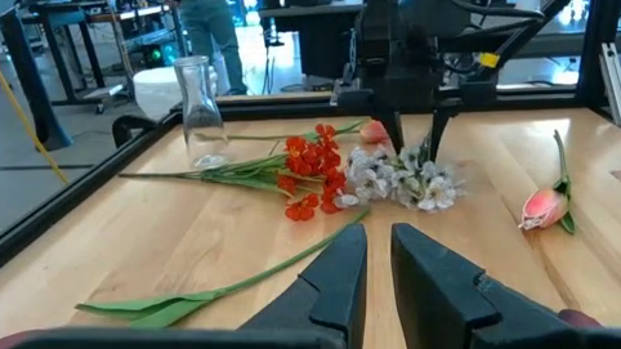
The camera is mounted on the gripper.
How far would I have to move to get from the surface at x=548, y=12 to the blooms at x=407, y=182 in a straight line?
About 16.7 inches
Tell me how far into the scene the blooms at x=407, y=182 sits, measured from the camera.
About 17.6 inches
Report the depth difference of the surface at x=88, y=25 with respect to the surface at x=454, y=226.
About 157.0 inches
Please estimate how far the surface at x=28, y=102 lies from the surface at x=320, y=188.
About 145.1 inches
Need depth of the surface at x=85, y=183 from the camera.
About 21.4 inches
